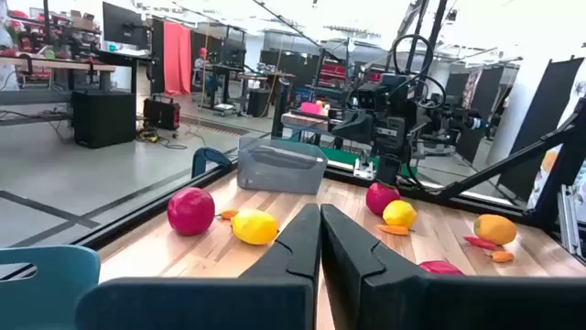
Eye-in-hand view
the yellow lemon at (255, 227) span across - 65 millimeters
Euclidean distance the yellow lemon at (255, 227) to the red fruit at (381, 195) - 287 millimeters
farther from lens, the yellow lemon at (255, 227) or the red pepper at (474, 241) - The red pepper
